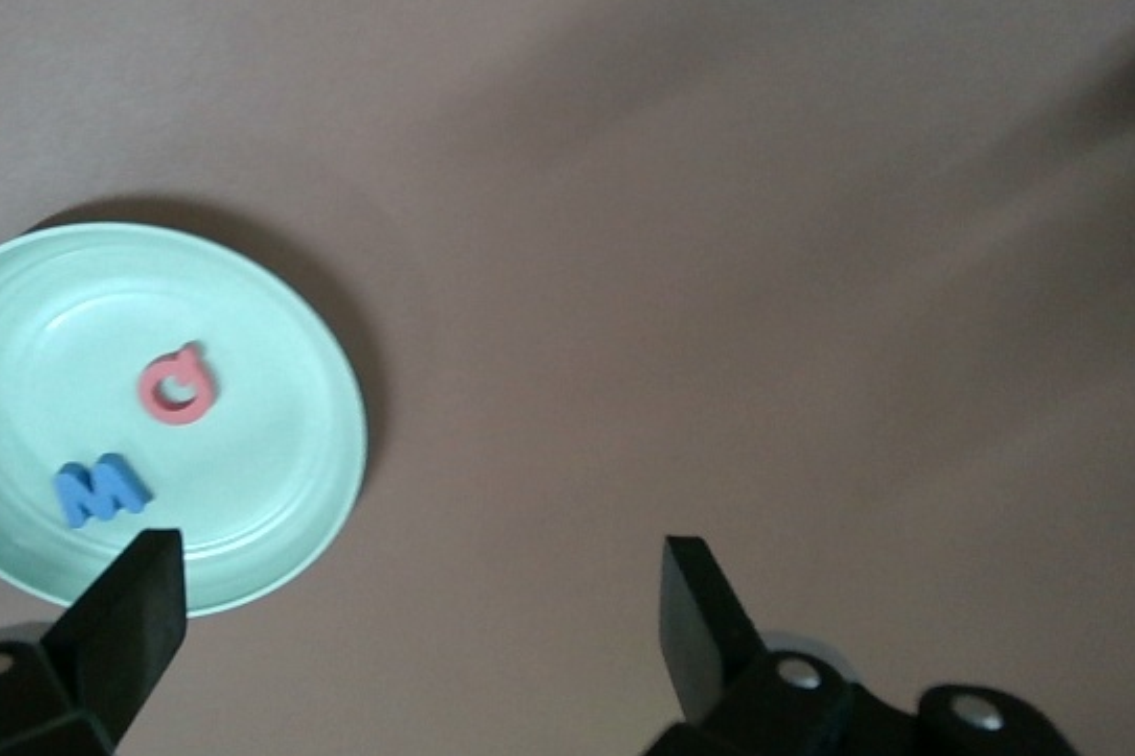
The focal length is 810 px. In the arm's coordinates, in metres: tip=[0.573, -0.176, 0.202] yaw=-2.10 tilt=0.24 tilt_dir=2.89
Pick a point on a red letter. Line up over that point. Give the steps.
Red letter: pixel (176, 383)
Where the gripper would land: (420, 262)
Error right in the picture ≈ -0.111 m
Error up in the picture ≈ -0.050 m
Picture right, in the arm's axes = (cos(yaw), sin(yaw)) = (cos(-2.10), sin(-2.10)) = (-0.505, -0.863)
Picture up, in the arm's axes = (-sin(yaw), cos(yaw)) = (0.863, -0.505)
Move = error right × picture right + error up × picture up = -0.111 × (-0.505, -0.863) + (-0.050) × (0.863, -0.505) = (0.013, 0.121) m
Goal = tip + move = (0.573, -0.176) + (0.013, 0.121) = (0.586, -0.055) m
Length of the move = √(0.013² + 0.121²) = 0.122 m
Lined up already (within 0.02 m)? 0.122 ≥ 0.02, so no
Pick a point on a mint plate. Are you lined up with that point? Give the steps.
Mint plate: pixel (11, 364)
Where the gripper would land: (420, 262)
Error right in the picture ≈ -0.183 m
Error up in the picture ≈ -0.040 m
Picture right, in the arm's axes = (cos(yaw), sin(yaw)) = (cos(-2.10), sin(-2.10)) = (-0.505, -0.863)
Picture up, in the arm's axes = (-sin(yaw), cos(yaw)) = (0.863, -0.505)
Move = error right × picture right + error up × picture up = -0.183 × (-0.505, -0.863) + (-0.040) × (0.863, -0.505) = (0.058, 0.178) m
Goal = tip + move = (0.573, -0.176) + (0.058, 0.178) = (0.631, 0.002) m
Length of the move = √(0.058² + 0.178²) = 0.187 m
Lined up (within 0.02 m)? 0.187 ≥ 0.02, so no
